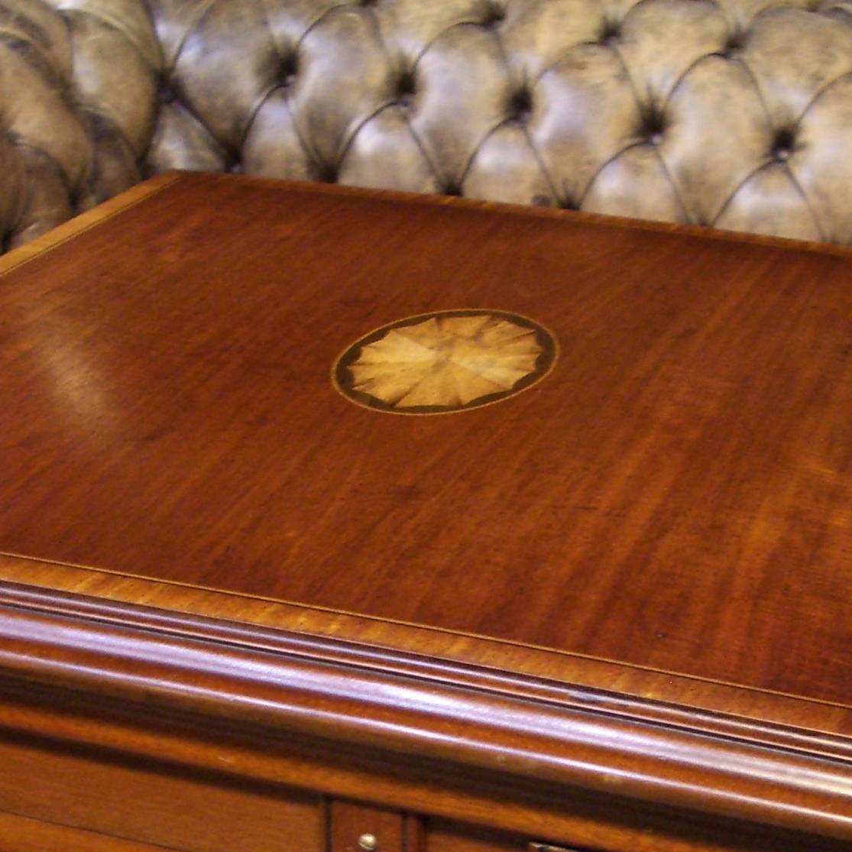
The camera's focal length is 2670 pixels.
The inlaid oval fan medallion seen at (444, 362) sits 35.7 in from the camera.
